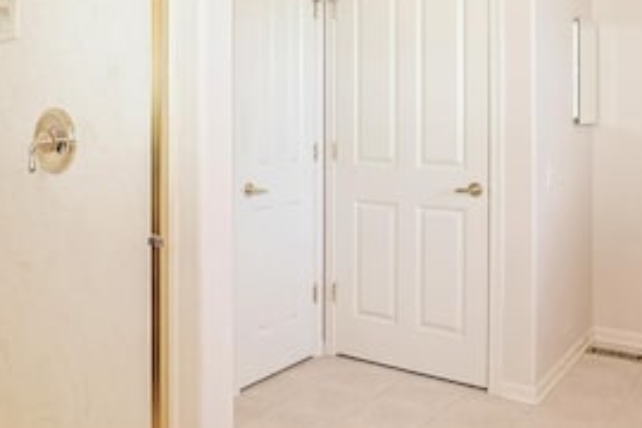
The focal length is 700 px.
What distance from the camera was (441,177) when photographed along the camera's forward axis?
3.56 meters

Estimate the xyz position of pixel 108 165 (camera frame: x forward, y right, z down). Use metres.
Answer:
(1.80, -0.56, -0.13)

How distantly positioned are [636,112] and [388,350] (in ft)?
6.34

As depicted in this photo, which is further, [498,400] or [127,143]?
[498,400]

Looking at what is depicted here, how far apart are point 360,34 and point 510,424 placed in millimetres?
1980

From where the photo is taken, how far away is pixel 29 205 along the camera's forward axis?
6.64 ft

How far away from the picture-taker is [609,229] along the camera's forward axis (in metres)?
4.25

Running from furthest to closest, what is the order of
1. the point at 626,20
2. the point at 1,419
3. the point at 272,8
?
the point at 626,20, the point at 272,8, the point at 1,419

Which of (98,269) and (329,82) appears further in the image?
(329,82)

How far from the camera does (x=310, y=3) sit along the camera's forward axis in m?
3.64

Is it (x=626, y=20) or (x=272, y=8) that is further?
(x=626, y=20)

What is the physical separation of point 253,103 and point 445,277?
4.19 feet

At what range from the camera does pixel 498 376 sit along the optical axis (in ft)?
11.4

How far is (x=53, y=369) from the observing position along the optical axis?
2.00m

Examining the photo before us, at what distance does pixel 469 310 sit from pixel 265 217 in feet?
3.54

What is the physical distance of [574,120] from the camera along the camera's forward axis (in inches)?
152

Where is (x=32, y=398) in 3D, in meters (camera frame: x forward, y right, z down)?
(2.07, -0.85, 0.53)

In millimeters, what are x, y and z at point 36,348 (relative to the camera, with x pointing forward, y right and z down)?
(2046, -836, 386)

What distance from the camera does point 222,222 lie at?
168cm

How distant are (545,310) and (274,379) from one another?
1.34 metres

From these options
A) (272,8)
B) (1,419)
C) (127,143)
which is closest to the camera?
(127,143)

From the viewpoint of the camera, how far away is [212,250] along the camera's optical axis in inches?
65.5

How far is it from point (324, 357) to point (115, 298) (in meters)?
2.22
